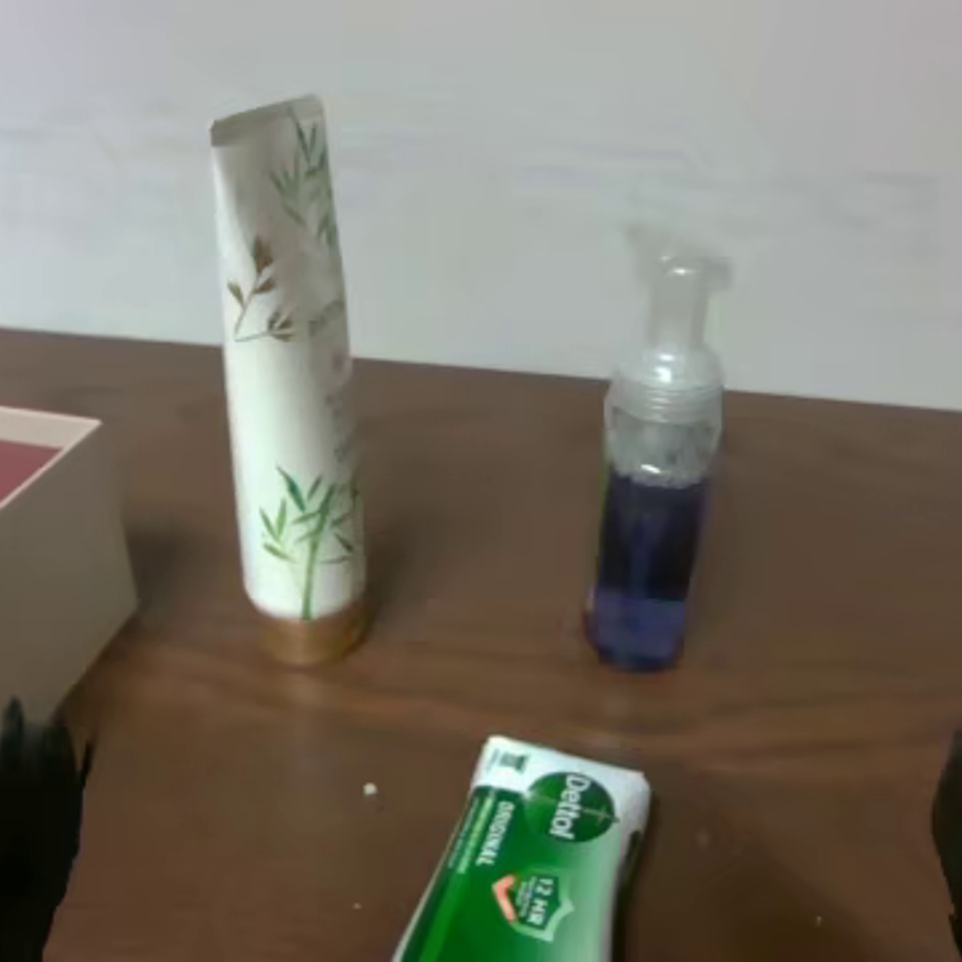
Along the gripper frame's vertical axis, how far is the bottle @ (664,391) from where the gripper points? Down by 3.1 centimeters.
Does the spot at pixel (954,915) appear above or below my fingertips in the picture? Below.
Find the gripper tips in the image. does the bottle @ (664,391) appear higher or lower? Higher.
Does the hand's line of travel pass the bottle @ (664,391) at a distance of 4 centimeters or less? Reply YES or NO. NO.
